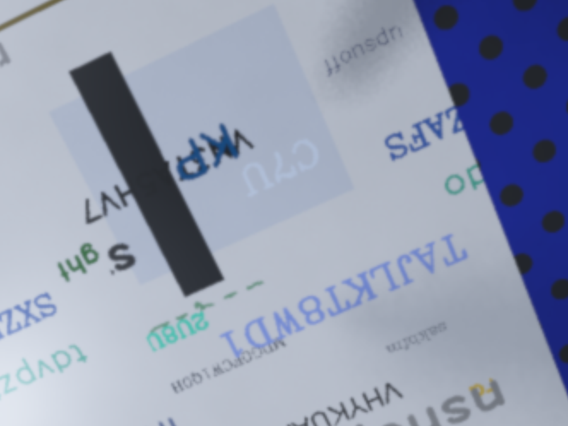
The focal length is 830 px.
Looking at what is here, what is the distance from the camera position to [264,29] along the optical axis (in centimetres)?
22.0

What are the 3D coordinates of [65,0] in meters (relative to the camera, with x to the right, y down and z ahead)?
(-0.057, -0.056, 0.212)

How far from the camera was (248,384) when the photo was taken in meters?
0.249

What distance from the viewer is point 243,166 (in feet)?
0.754

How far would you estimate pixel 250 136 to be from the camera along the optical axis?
0.747 feet

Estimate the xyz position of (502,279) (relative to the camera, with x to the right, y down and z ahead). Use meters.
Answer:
(0.063, 0.019, 0.248)

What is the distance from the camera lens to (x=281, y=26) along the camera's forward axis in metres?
0.220

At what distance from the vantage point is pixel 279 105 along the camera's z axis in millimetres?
226

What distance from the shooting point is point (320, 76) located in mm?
225

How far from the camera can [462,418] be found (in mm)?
260

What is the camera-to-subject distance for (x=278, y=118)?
22.7 centimetres
